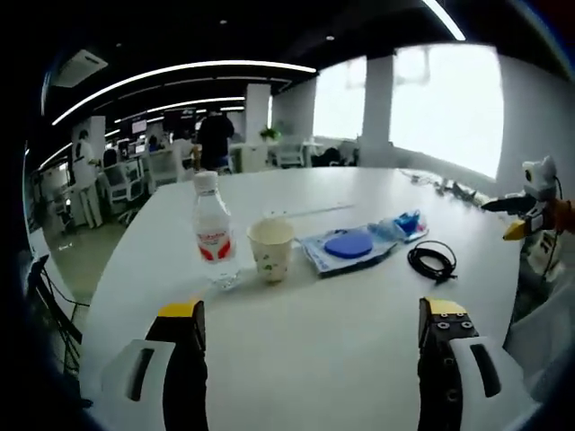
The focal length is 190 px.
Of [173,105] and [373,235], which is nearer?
[373,235]

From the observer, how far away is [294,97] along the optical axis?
471.1 centimetres

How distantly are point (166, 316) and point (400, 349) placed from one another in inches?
9.90

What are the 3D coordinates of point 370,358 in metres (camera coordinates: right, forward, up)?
(0.077, 0.176, -0.166)

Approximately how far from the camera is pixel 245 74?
149.77 inches

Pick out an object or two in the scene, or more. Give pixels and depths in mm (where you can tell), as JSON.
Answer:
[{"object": "windows", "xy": [445, 103]}, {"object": "paper cup", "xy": [270, 249], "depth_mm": 256}, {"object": "white counter", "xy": [305, 368], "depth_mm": 167}, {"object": "white table", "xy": [360, 332], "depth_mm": 213}, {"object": "water bottle", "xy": [214, 229]}]

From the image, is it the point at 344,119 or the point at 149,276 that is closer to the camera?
the point at 149,276

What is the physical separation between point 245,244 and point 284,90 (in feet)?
21.01

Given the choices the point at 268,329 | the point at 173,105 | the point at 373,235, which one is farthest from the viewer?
the point at 173,105

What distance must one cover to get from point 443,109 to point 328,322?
269.9cm

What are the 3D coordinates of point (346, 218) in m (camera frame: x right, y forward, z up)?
(0.110, 0.525, 0.006)

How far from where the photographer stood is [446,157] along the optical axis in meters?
1.82

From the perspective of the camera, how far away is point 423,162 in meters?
2.13

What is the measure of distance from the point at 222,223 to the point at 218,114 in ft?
8.36

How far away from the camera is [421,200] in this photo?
73.8 centimetres

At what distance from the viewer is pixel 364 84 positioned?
104.62 inches

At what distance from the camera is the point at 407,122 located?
218.2 centimetres

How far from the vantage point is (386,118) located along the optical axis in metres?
2.47
